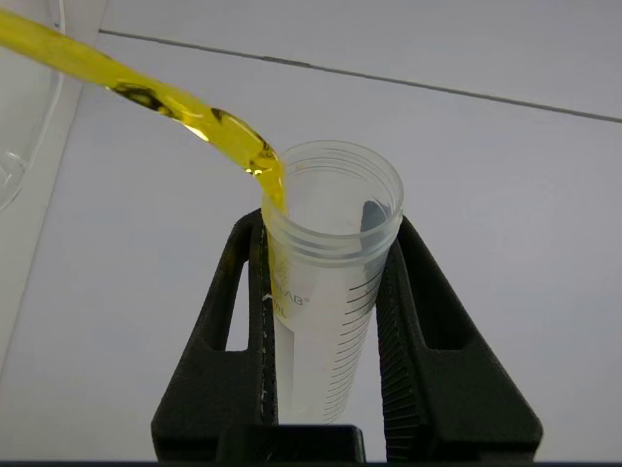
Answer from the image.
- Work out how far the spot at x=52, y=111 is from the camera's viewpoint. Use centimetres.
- Depth: 31.1 cm.
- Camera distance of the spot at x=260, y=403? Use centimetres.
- Somewhere near 10.0 cm.
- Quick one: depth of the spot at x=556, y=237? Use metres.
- Estimated at 0.385 m.
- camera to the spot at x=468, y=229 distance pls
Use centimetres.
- Close to 37.4 cm.
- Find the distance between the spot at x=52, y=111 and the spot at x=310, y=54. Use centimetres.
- They're about 22.7 cm apart.
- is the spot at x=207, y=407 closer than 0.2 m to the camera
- Yes
